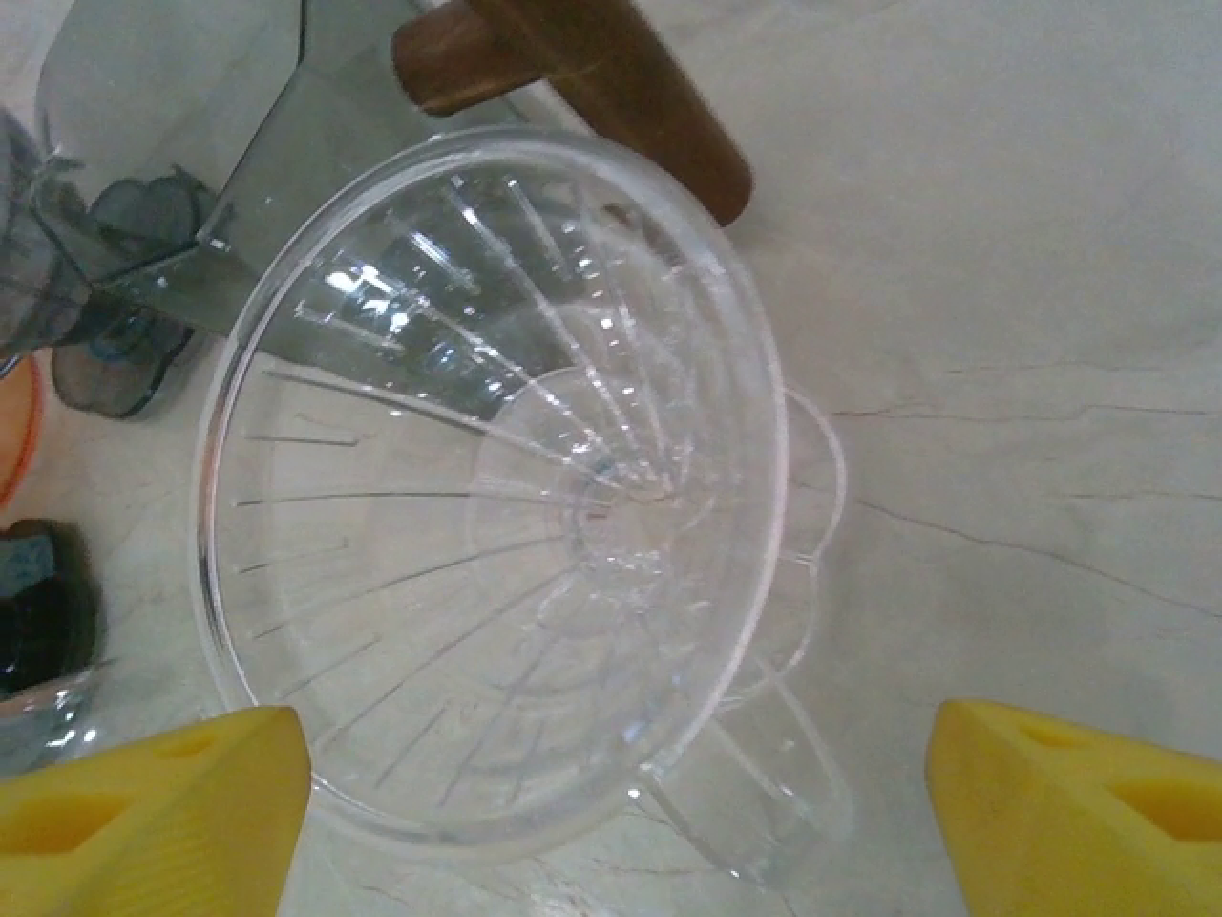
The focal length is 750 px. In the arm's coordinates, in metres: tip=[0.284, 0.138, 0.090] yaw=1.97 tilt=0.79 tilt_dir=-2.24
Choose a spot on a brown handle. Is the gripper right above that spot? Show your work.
Brown handle: at (468, 52)
Where the gripper would land: (771, 693)
Error right in the image ≈ -0.023 m
Error up in the image ≈ 0.104 m
Image right, in the arm's axes = (cos(yaw), sin(yaw)) = (cos(1.97), sin(1.97)) = (-0.389, 0.921)
Image up, in the arm's axes = (-sin(yaw), cos(yaw)) = (-0.921, -0.389)
Move = error right * image right + error up * image up = -0.023 * (-0.389, 0.921) + 0.104 * (-0.921, -0.389) = (-0.087, -0.062) m
Goal = tip + move = (0.284, 0.138) + (-0.087, -0.062) = (0.197, 0.076) m
Distance to move = sqrt((-0.087)^2 + (-0.062)^2) = 0.107 m
Lined up (within 0.02 m)? 0.107 >= 0.02, so no
